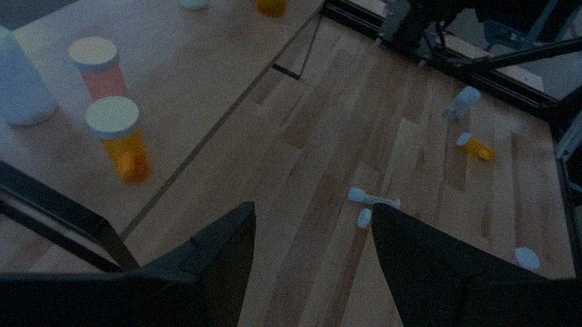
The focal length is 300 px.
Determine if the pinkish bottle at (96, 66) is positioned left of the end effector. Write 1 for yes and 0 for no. 1
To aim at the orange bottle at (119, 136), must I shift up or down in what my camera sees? up
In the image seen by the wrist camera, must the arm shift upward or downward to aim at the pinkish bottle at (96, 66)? up
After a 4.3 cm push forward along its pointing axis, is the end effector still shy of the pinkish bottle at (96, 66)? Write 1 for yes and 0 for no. 1
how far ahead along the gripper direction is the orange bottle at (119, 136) 5.9 cm
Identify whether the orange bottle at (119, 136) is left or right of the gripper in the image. left
